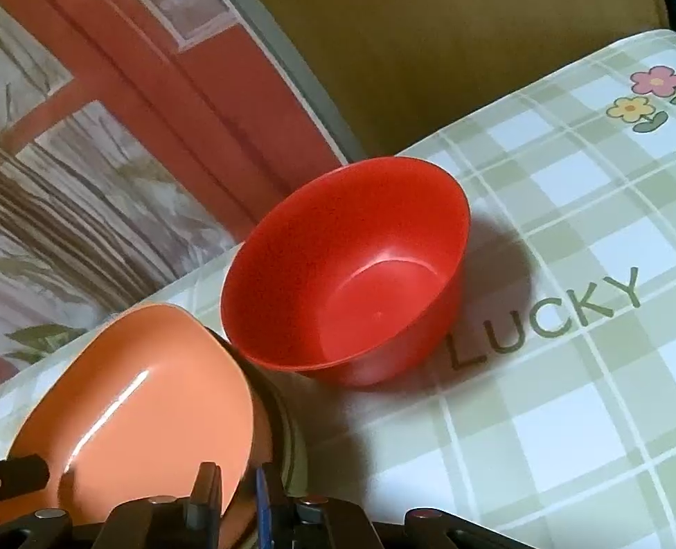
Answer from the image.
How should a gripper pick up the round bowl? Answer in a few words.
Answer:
Pinch its rim gently and keep it level.
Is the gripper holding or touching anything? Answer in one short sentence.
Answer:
The gripper doesn't appear to be holding anything, though its jaws are close to the orange dish.
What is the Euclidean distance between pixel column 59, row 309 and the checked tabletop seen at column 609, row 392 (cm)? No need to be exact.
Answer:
44 centimetres
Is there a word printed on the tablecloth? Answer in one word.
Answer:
Yes
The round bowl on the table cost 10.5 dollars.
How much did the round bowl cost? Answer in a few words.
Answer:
10.5 dollars
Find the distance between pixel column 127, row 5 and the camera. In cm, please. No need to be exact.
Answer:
27 centimetres
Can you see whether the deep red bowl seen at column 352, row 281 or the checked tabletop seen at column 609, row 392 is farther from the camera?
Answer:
the deep red bowl
